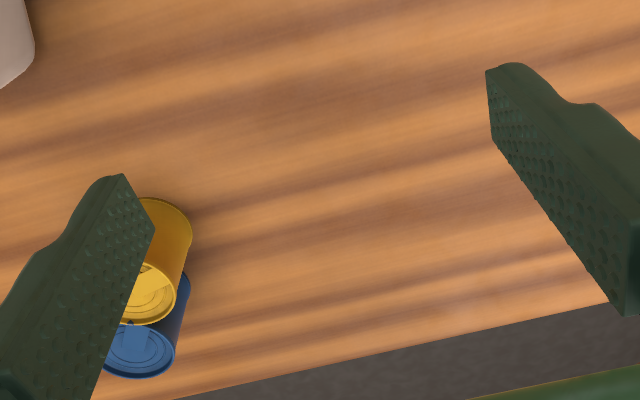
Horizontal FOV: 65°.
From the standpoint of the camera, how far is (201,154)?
30.1cm

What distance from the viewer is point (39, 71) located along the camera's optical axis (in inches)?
10.61

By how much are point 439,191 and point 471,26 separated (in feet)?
0.341

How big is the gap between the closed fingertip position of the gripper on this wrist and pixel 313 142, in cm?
15.6

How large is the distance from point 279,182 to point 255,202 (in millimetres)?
22

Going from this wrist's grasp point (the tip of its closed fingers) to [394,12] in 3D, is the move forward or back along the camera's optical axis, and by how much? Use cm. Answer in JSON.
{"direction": "forward", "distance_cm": 11.6}

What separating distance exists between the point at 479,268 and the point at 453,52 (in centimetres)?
16.3

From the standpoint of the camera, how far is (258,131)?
11.61 inches

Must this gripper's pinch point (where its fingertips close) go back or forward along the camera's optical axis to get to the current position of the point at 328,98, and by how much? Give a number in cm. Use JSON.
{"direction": "forward", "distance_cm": 14.0}

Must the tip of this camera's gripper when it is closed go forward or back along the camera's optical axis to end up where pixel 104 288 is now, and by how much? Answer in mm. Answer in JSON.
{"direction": "back", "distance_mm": 24}

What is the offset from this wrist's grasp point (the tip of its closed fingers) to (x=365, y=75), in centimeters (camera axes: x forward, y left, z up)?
(13.4, -2.9, 5.7)

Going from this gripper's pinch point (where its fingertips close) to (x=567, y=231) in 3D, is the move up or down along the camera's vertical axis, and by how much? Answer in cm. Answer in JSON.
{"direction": "down", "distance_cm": 1.9}

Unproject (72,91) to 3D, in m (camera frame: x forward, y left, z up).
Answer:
(0.276, 0.136, 0.060)

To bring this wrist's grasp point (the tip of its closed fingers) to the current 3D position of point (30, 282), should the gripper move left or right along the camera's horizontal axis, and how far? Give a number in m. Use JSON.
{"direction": "left", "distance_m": 0.059}

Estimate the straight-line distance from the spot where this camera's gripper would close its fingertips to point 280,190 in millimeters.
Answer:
174

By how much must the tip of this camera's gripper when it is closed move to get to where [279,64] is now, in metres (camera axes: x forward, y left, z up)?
(0.128, 0.018, 0.061)

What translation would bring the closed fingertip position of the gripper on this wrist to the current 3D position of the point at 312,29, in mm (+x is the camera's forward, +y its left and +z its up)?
(118, 0, 77)

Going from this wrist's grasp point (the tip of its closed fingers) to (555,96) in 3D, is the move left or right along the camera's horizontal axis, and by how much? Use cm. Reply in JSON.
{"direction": "right", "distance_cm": 5.6}

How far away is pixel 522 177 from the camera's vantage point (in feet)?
0.401

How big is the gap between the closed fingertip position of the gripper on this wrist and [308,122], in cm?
15.1
